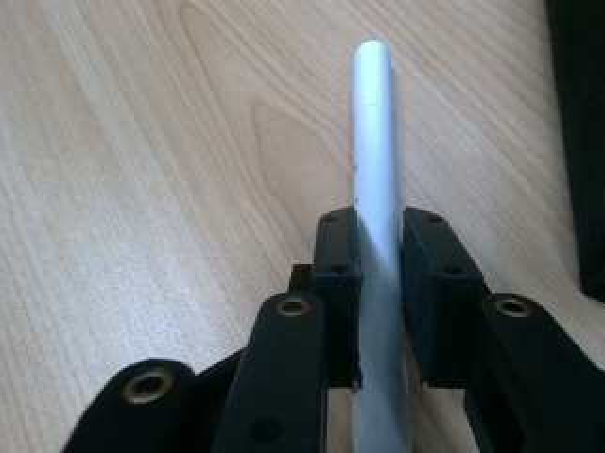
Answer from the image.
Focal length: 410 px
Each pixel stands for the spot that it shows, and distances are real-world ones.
Operator: So how far is the spot at pixel (458, 116) from the spot at pixel (524, 329)? Use a full sentence.
Robot: Measured point to point, the spot at pixel (458, 116) and the spot at pixel (524, 329) are 87 millimeters apart.
Operator: Estimate the camera's range to the spot at pixel (524, 329). Use a full sentence.
Robot: The camera is separated from the spot at pixel (524, 329) by 63 millimeters.
Operator: Measure how far the spot at pixel (562, 418) and the spot at pixel (169, 242) are from each other. Use a full sentence.
Robot: The distance from the spot at pixel (562, 418) to the spot at pixel (169, 242) is 103 millimeters.
Operator: Compared with the spot at pixel (562, 418), is the spot at pixel (409, 97) closer to the camera? Write 1 for yes and 0 for no.
Robot: 0
Operator: please estimate depth for the spot at pixel (458, 116)
Use a full sentence.
Robot: The estimated depth of the spot at pixel (458, 116) from the camera is 130 millimeters.
